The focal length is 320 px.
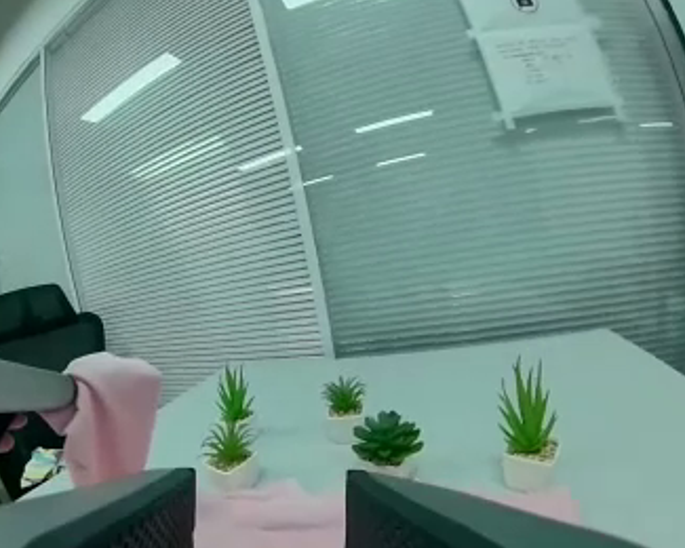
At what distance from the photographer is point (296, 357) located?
2.947ft

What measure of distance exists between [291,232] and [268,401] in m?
0.461

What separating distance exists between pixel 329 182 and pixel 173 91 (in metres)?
0.620

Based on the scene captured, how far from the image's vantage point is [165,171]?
0.928 meters

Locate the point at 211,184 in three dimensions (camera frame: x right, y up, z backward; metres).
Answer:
(-0.382, 0.280, -0.900)

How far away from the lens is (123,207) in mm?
981

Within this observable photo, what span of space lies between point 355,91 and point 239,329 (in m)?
0.749

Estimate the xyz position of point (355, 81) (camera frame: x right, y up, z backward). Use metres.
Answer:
(0.049, 0.503, -0.798)

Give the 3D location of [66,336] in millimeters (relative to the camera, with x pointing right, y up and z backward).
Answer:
(-991, -203, -867)

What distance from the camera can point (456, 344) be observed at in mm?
815

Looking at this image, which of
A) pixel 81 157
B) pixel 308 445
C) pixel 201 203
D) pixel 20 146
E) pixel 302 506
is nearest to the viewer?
pixel 302 506

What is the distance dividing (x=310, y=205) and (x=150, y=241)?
0.581m

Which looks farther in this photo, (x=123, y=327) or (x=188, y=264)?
(x=123, y=327)

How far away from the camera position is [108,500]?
0.049 meters

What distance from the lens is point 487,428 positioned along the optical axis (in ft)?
1.300

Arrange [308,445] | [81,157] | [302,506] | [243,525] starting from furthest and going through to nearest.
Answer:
[81,157]
[308,445]
[302,506]
[243,525]

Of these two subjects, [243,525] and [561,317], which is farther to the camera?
[561,317]

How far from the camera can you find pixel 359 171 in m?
0.823

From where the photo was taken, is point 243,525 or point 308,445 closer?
point 243,525

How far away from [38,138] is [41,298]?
2.925ft

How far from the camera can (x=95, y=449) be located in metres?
0.165

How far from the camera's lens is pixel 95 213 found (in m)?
1.015

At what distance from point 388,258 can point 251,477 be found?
621 mm
